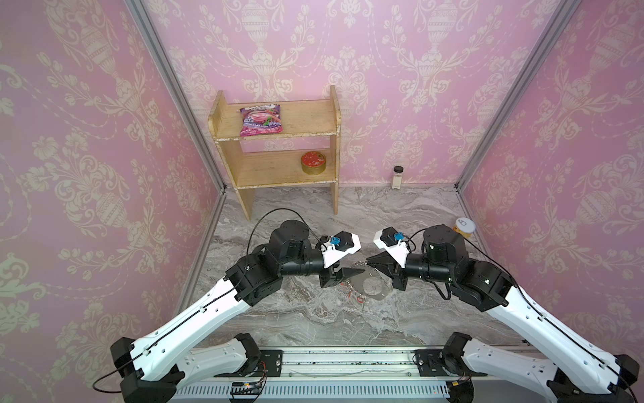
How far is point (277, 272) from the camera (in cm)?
47.7
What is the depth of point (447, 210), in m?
1.137
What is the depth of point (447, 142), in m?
1.085
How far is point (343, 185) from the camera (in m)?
1.267
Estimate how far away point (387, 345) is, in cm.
78.2
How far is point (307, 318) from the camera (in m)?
0.835
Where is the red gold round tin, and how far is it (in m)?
(313, 163), 0.965 m
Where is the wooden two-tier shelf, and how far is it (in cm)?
(249, 171), 99.0 cm
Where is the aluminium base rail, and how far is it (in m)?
(283, 362), 0.765 m
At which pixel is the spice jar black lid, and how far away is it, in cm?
(397, 170), 117.3 cm
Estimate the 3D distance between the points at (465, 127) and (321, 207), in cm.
69.5
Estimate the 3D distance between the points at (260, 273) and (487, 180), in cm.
104.9
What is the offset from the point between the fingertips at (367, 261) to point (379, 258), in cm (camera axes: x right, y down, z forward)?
2.4, -1.5, -4.1
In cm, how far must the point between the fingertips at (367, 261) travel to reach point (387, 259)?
7.6
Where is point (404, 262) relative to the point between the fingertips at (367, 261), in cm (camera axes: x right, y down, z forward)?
7.2, -1.4, -7.9
